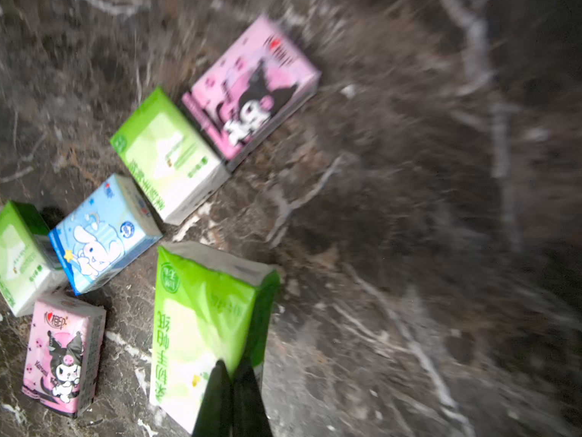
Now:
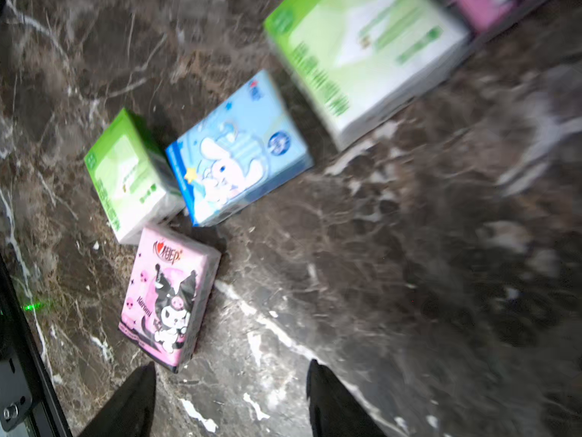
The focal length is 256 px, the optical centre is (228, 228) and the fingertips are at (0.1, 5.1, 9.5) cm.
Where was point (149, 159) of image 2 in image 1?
[34, 244]
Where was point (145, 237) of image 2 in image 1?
[37, 309]
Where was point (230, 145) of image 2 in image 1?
[94, 231]
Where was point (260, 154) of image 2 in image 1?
[116, 238]
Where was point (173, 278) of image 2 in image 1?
[63, 341]
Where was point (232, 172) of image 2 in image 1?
[98, 252]
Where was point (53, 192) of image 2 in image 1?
out of view
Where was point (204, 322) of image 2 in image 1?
[101, 368]
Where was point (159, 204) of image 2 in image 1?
[47, 280]
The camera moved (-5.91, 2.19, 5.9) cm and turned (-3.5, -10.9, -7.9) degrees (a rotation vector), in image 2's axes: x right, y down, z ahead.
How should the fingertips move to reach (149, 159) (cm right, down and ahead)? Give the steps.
In image 1: (34, 244)
Lens distortion: small, but non-square pixels can throw off triangulation
Estimated depth ≈ 16.4 cm
Right of the camera ≈ -5.1 cm
Down from the camera ≈ -4.1 cm
From the fingertips = (right, down, depth) − fingertips = (-5.1, -4.1, 16.4) − (0.1, 5.1, 9.5) = (-5.2, -9.2, 6.9) cm
Between the fingers? no
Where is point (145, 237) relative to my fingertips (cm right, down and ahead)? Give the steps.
In image 1: (37, 309)
Lens distortion: small
With the camera's turn undone = (37, 309) rotated by (3.5, 10.9, 7.9) degrees = (99, 264)
Shift in x = 99 − 145 = -46 px
Pixels from centre = 99 − 228 = -129 px
Depth = (focal length × move right − pixels from centre × move ahead) ÷ shift = (256 × (-5.91) − (-129) × 5.9) ÷ (-46) = (-1512.96 − (-761.1)) ÷ (-46) = -751.86 ÷ (-46) = 16.3 cm
Right of the camera = (x − centre x) × depth ÷ focal length = (145 − 228) × 16.3 ÷ 256 = -5.3 cm
Down from the camera = (y − centre y) × depth ÷ focal length = (237 − 228) × 16.3 ÷ 256 = 0.6 cm
From the fingertips = (right, down, depth) − fingertips = (-5.3, 0.6, 16.3) − (0.1, 5.1, 9.5) = (-5.4, -4.5, 6.8) cm
Between the fingers? no
